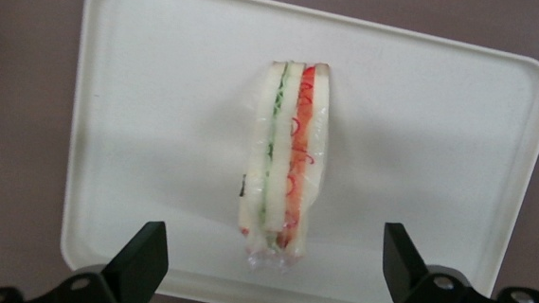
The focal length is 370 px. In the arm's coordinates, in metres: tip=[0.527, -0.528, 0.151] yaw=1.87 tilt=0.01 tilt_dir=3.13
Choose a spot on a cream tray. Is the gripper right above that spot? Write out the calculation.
Cream tray: pixel (171, 87)
Spot straight below the gripper: (284, 179)
Offset right in the image ≈ -0.097 m
Offset up in the image ≈ 0.050 m
Image right, in the arm's axes = (cos(yaw), sin(yaw)) = (cos(1.87), sin(1.87)) = (-0.295, 0.956)
Image up, in the arm's axes = (-sin(yaw), cos(yaw)) = (-0.956, -0.295)
Move = offset right · image right + offset up · image up = -0.097 · (-0.295, 0.956) + 0.050 · (-0.956, -0.295) = (-0.019, -0.107) m
New position = tip + move = (0.527, -0.528) + (-0.019, -0.107) = (0.508, -0.635) m
Distance to move = √((-0.019)² + (-0.107)²) = 0.109 m
Lined up (within 0.02 m)? 0.109 ≥ 0.02, so no
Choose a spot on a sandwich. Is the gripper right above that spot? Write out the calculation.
Sandwich: pixel (286, 152)
Spot straight below the gripper: (284, 179)
Offset right in the image ≈ 0.002 m
Offset up in the image ≈ 0.015 m
Image right, in the arm's axes = (cos(yaw), sin(yaw)) = (cos(1.87), sin(1.87)) = (-0.295, 0.956)
Image up, in the arm's axes = (-sin(yaw), cos(yaw)) = (-0.956, -0.295)
Move = offset right · image right + offset up · image up = 0.002 · (-0.295, 0.956) + 0.015 · (-0.956, -0.295) = (-0.015, -0.003) m
New position = tip + move = (0.527, -0.528) + (-0.015, -0.003) = (0.512, -0.531) m
Distance to move = √((-0.015)² + (-0.003)²) = 0.015 m
Lined up (within 0.02 m)? 0.015 < 0.02, so yes
